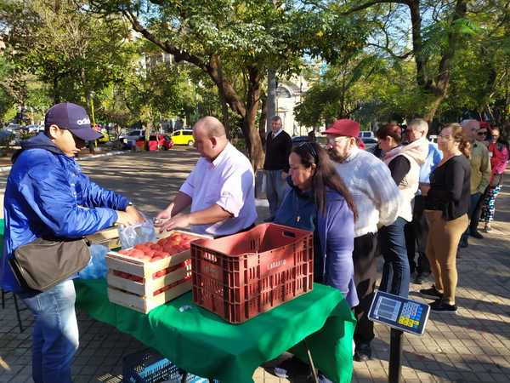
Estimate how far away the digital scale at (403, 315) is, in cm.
205.9
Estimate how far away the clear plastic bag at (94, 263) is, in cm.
268.6
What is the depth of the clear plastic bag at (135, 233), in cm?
283.2
